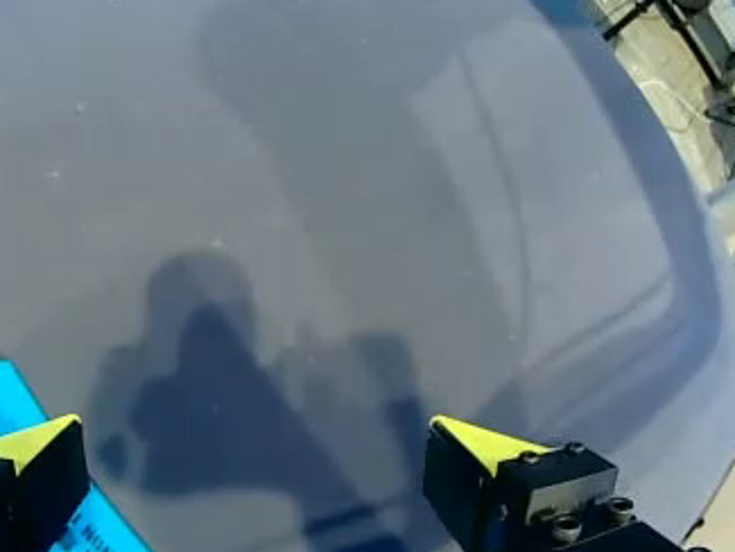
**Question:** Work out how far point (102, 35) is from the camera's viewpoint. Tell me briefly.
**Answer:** Roughly 29.8 centimeters from the viewpoint.

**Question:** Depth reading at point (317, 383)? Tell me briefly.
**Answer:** 31.7 centimeters from the camera.

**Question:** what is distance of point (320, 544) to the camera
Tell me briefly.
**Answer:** It's 30.5 centimeters away.

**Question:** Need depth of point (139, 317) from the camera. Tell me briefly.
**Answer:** Estimated at 28.7 centimeters.

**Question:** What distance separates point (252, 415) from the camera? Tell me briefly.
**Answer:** Roughly 30.2 centimeters.

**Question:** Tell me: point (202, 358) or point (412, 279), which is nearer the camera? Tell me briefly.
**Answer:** That's point (202, 358).

